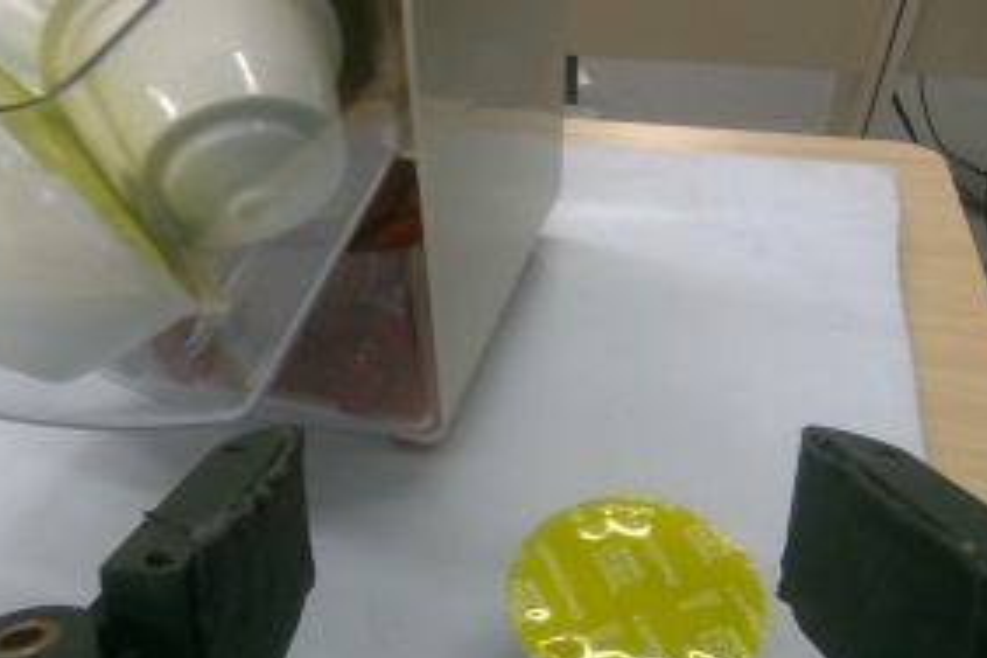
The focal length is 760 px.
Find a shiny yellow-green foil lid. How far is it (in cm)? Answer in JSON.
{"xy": [635, 607], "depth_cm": 15.5}
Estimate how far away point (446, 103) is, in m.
0.175
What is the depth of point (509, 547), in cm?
21.4
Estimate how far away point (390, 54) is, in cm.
15.0
